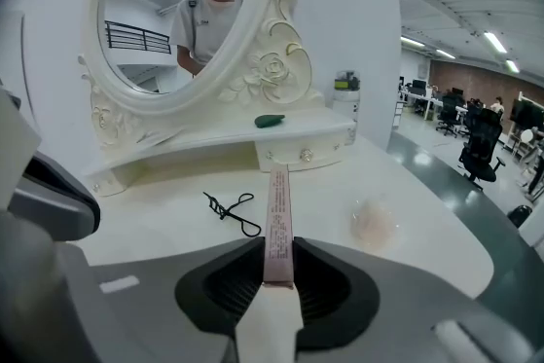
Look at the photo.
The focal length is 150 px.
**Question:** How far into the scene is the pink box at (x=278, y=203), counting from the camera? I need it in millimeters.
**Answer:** 128 millimeters

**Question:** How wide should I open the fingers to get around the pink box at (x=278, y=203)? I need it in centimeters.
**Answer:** 2.1 centimeters

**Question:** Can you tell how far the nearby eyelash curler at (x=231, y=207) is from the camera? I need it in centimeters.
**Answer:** 21.3 centimeters

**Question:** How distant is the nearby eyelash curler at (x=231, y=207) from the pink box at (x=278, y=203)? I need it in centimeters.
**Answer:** 11.7 centimeters

